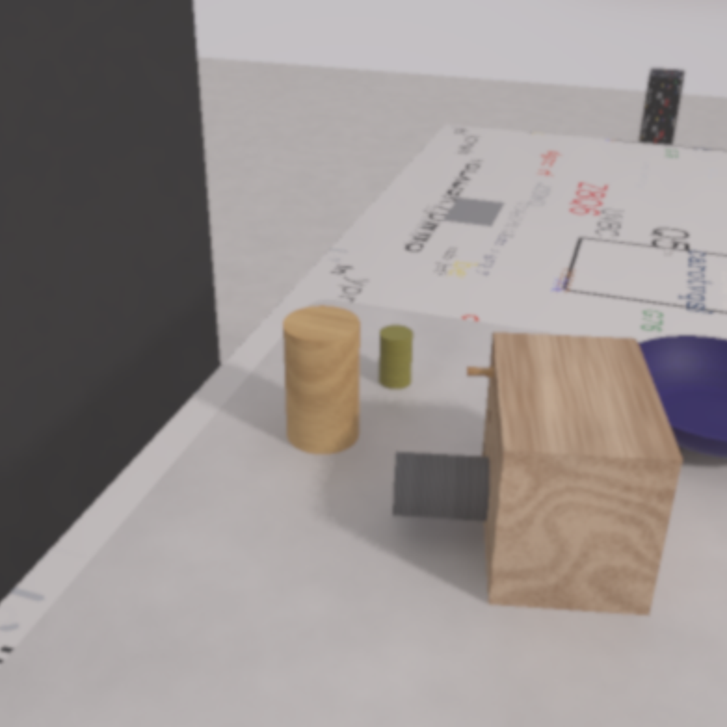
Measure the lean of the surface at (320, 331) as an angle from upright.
89 deg
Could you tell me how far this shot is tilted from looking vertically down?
60 deg
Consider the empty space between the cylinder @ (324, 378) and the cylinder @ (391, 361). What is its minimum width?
1.5 inches
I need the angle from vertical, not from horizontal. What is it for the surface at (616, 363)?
90 deg
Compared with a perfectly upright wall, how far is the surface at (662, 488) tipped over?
0 deg
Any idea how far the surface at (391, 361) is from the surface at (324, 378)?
3.1 inches
